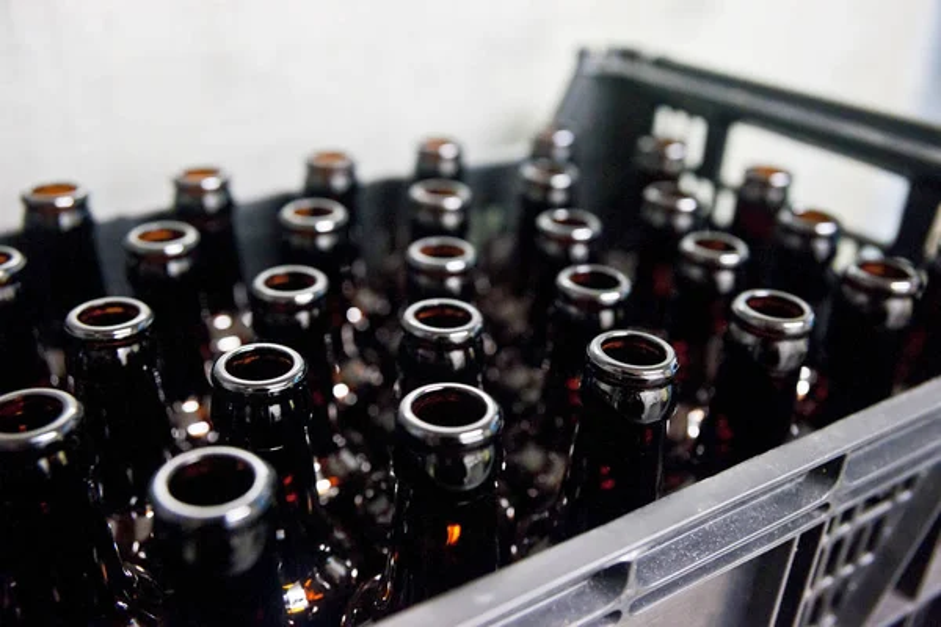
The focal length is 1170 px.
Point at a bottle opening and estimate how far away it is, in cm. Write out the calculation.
Position in the image: (212, 480)
Endpoints: (168, 486), (254, 474)
Size in the image = sqrt((254 - 168)**2 + (486 - 474)**2) = 87 px
Physical size ~ 2.0 cm
Depth = focal length * physical size / size in the image = 1170 * 2.0 / 87 = 26.9 cm
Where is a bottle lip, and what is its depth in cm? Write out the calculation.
Position in the image: (218, 511)
Endpoints: (151, 496), (273, 489)
Size in the image = sqrt((273 - 151)**2 + (496 - 489)**2) = 122 px
Physical size ~ 2.6 cm
Depth = focal length * physical size / size in the image = 1170 * 2.6 / 122 = 24.9 cm
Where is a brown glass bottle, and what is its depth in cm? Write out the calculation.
Position in the image: (119, 406)
Endpoints: (107, 297), (138, 557)
Size in the image = sqrt((138 - 107)**2 + (557 - 297)**2) = 262 px
Physical size ~ 7.5 cm
Depth = focal length * physical size / size in the image = 1170 * 7.5 / 262 = 33.5 cm
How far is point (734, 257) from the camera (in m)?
0.396
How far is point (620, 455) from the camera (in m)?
0.322
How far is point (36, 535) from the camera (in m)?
0.282
